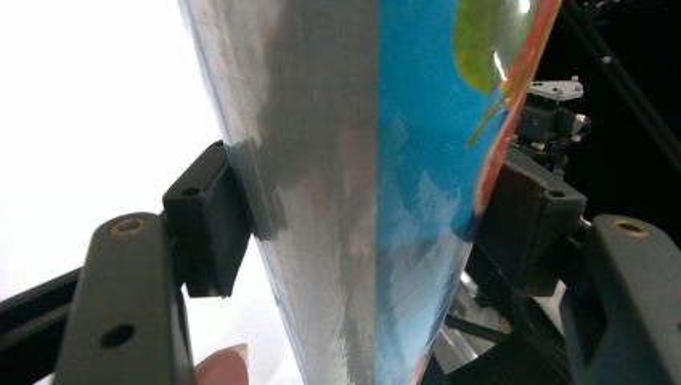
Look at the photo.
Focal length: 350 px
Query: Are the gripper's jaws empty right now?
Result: No, the jaws have a shiny item between them.
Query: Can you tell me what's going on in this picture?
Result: A black gripper is holding a shiny silver and blue item with green and red printing between its two jaws. The background is bright white on the left and dark on the right, where some black equipment is visible. A fingertip shows near the bottom left.
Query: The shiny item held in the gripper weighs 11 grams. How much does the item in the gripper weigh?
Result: 11 grams
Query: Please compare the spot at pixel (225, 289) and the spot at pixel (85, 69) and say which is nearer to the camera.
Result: Pretty sure it's the spot at pixel (225, 289).
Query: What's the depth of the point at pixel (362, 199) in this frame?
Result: Looks like 6.5cm.
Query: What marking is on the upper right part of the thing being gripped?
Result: A green, leaf-like printed shape
